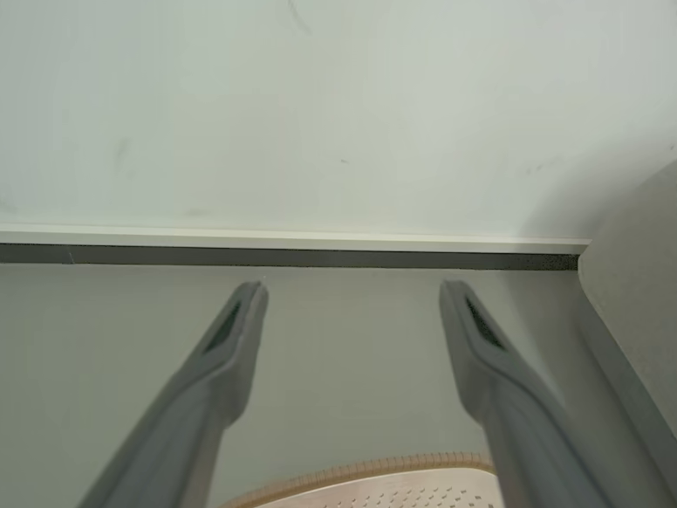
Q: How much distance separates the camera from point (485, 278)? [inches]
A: The depth is 29.0 in.
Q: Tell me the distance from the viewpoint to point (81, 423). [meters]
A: The depth is 0.478 m.
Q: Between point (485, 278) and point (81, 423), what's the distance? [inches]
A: Estimated: 24.6 in.
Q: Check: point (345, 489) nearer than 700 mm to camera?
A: Yes.
